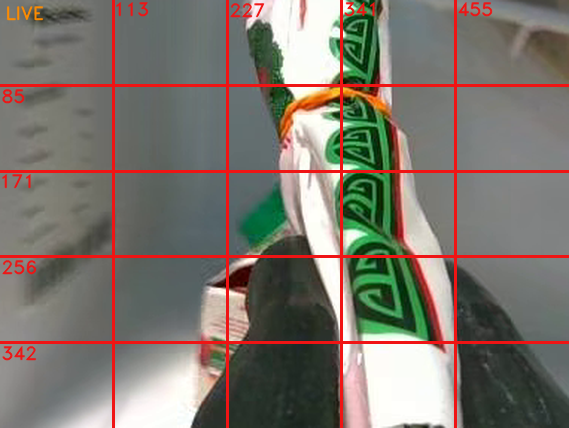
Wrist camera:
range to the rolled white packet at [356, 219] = 7.2 centimeters
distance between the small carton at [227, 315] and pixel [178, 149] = 12.6 centimeters
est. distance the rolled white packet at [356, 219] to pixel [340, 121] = 2.4 centimeters
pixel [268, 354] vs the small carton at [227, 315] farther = the small carton at [227, 315]
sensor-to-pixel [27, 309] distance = 23.6 centimeters
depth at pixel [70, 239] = 25.4 centimeters
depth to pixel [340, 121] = 9.1 centimeters
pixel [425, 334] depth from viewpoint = 6.2 centimeters
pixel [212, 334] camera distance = 21.8 centimeters
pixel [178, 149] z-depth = 31.1 centimeters
